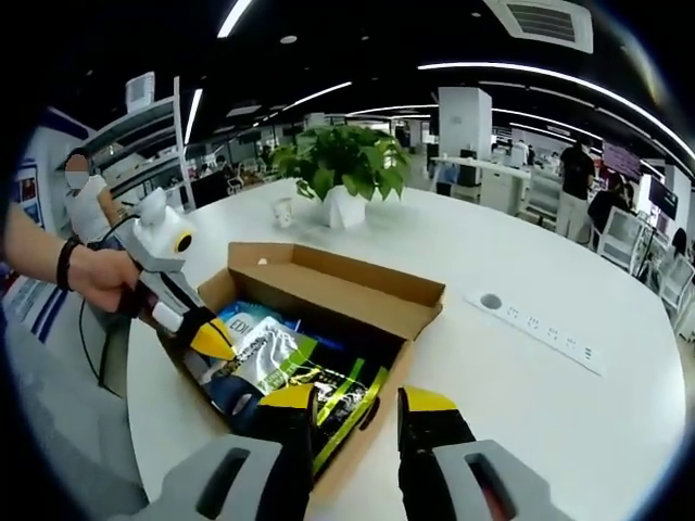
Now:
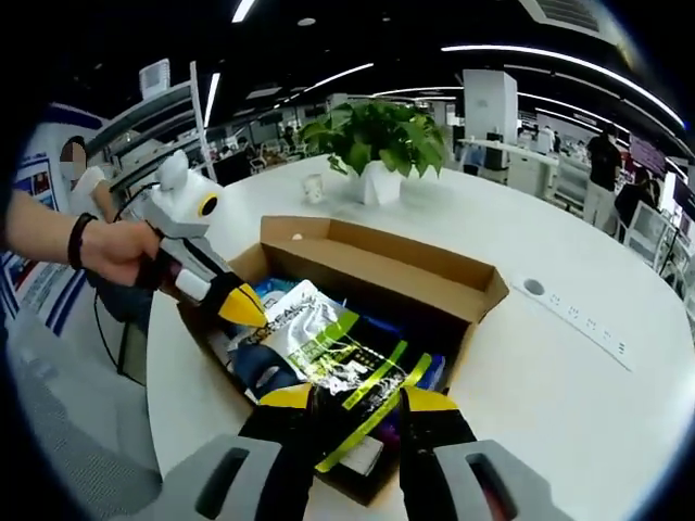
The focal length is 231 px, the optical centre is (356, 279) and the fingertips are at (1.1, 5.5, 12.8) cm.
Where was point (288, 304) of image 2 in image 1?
[253, 337]
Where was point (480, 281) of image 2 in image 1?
[431, 299]
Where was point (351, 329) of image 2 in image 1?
[311, 354]
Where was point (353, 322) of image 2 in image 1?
[312, 348]
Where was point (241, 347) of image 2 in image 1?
[214, 380]
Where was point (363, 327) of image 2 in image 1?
[322, 351]
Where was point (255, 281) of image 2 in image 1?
[224, 304]
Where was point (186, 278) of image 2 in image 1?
[161, 310]
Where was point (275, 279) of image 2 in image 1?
[241, 302]
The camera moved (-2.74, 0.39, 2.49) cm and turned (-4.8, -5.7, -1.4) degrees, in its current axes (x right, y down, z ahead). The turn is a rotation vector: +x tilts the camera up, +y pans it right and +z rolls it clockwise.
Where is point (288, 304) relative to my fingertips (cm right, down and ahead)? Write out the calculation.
In image 1: (253, 337)
Lens distortion: too large to triangulate
Depth by eye ≈ 22.7 cm
Right of the camera ≈ -7.0 cm
Down from the camera ≈ 2.5 cm
From the fingertips = (right, down, depth) − fingertips = (-7.0, 2.5, 22.7) − (1.1, 5.5, 12.8) = (-8.1, -3.0, 9.9) cm
Between the fingers? no
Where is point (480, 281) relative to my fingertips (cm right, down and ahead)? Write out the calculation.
In image 1: (431, 299)
Lens distortion: too large to triangulate
Depth by eye ≈ 29.1 cm
Right of the camera ≈ 17.4 cm
Down from the camera ≈ 0.3 cm
From the fingertips = (right, down, depth) − fingertips = (17.4, 0.3, 29.1) − (1.1, 5.5, 12.8) = (16.3, -5.2, 16.3) cm
Between the fingers? no
